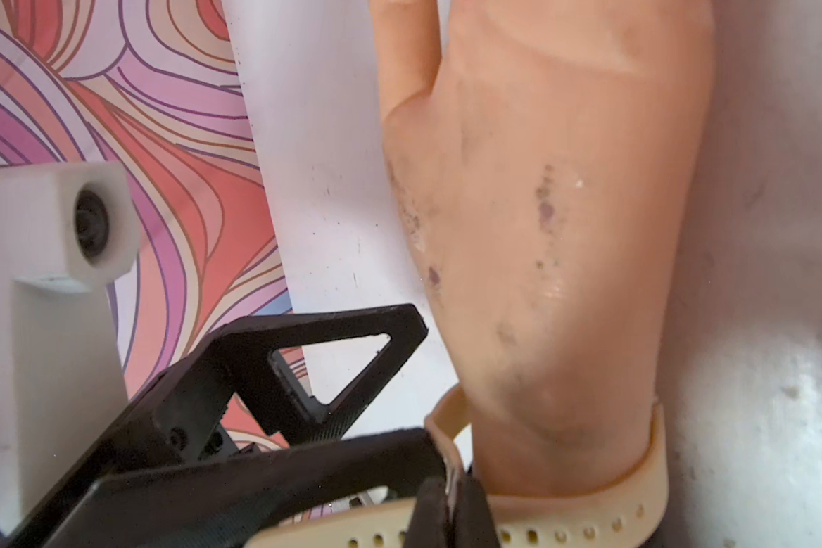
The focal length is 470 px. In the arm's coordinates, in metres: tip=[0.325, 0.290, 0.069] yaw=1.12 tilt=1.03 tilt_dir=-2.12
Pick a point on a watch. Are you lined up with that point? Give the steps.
Watch: pixel (586, 526)
Spot straight below the gripper: (525, 474)
Gap right in the picture ≈ 0.012 m
Gap up in the picture ≈ -0.005 m
Picture right, in the arm's axes = (cos(yaw), sin(yaw)) = (cos(1.12), sin(1.12)) = (0.436, 0.900)
Picture up, in the arm's axes = (-sin(yaw), cos(yaw)) = (-0.900, 0.436)
Move = gap right * picture right + gap up * picture up = 0.012 * (0.436, 0.900) + (-0.005) * (-0.900, 0.436) = (0.010, 0.009) m
Goal = tip + move = (0.325, 0.290) + (0.010, 0.009) = (0.335, 0.299) m
Distance to move = sqrt(0.010^2 + 0.009^2) = 0.013 m
Lined up (within 0.02 m)? 0.013 < 0.02, so yes
